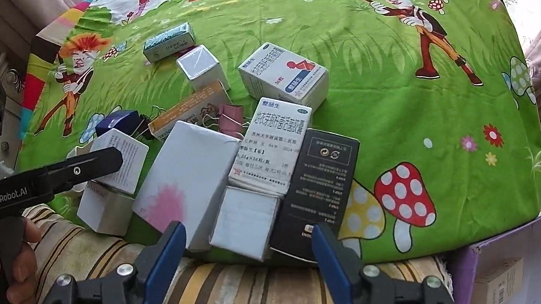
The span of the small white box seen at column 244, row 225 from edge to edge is 3.5 centimetres.
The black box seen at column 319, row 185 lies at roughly 13.8 centimetres from the camera.
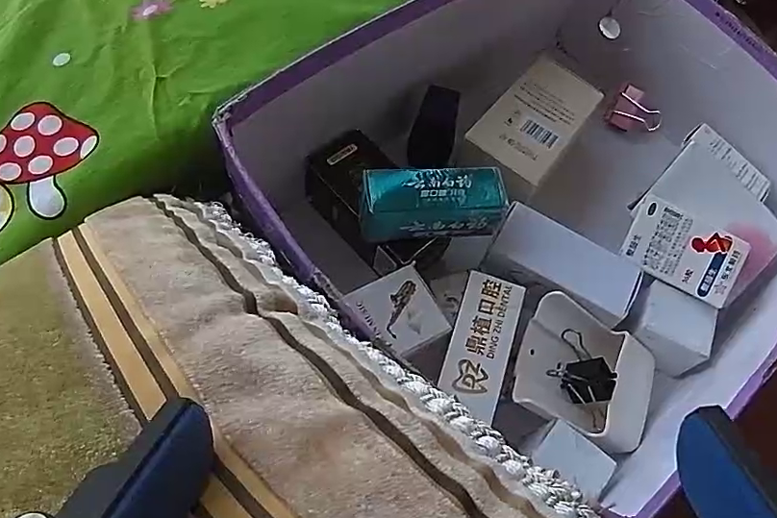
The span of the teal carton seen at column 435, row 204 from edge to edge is 3.5 centimetres.
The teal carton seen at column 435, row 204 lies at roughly 28.5 centimetres from the camera.
